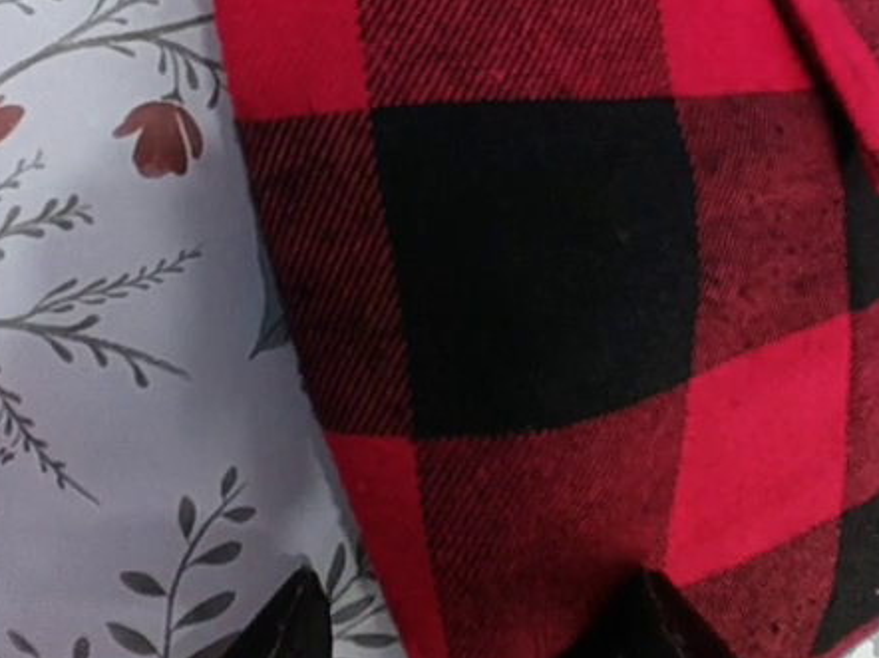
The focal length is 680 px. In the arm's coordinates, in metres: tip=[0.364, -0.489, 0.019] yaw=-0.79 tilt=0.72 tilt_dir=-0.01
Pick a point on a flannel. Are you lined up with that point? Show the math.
Flannel: pixel (625, 158)
Going straight down, the gripper lands at: (477, 600)
Gap right in the picture ≈ 0.004 m
Gap up in the picture ≈ 0.062 m
Picture right, in the arm's axes = (cos(yaw), sin(yaw)) = (cos(-0.79), sin(-0.79)) = (0.704, -0.710)
Picture up, in the arm's axes = (-sin(yaw), cos(yaw)) = (0.710, 0.704)
Move = gap right × picture right + gap up × picture up = 0.004 × (0.704, -0.710) + 0.062 × (0.710, 0.704) = (0.047, 0.041) m
Goal = tip + move = (0.364, -0.489) + (0.047, 0.041) = (0.411, -0.448) m
Distance to move = √(0.047² + 0.041²) = 0.062 m
Lined up (within 0.02 m)? 0.062 ≥ 0.02, so no
